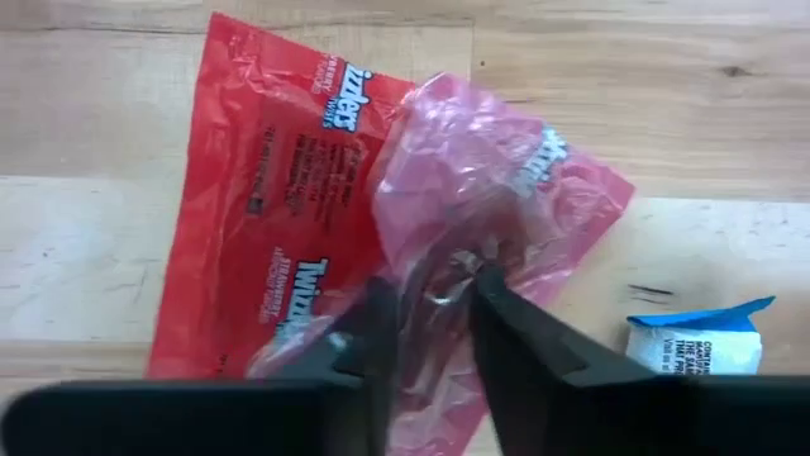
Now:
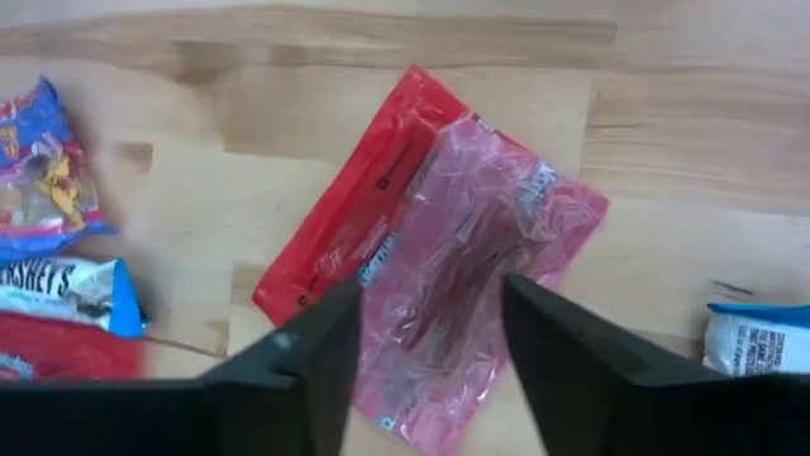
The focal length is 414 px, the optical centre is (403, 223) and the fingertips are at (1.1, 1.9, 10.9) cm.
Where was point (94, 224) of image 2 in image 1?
out of view
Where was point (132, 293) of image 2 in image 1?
out of view
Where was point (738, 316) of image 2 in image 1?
[662, 327]
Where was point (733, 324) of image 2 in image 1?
[657, 339]
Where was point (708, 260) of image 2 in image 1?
[623, 261]
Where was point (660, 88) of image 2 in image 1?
[556, 49]
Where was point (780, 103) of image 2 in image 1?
[691, 65]
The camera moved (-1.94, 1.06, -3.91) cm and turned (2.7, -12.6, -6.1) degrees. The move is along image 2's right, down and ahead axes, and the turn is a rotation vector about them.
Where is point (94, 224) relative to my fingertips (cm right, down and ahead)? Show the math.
Same point in image 1: out of view, so can't triangulate
Depth by eye ≈ 17.6 cm
Right of the camera ≈ -13.3 cm
Down from the camera ≈ 0.0 cm
Offset = (right, down, depth) − fingertips = (-13.3, 0.0, 17.6) − (1.1, 1.9, 10.9) = (-14.4, -1.9, 6.7) cm
Between the fingers? no
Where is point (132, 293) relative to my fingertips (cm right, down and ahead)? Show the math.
Same point in image 1: out of view, so can't triangulate
Depth by eye ≈ 17.3 cm
Right of the camera ≈ -11.5 cm
Down from the camera ≈ 2.9 cm
Offset = (right, down, depth) − fingertips = (-11.5, 2.9, 17.3) − (1.1, 1.9, 10.9) = (-12.6, 1.0, 6.4) cm
Between the fingers? no
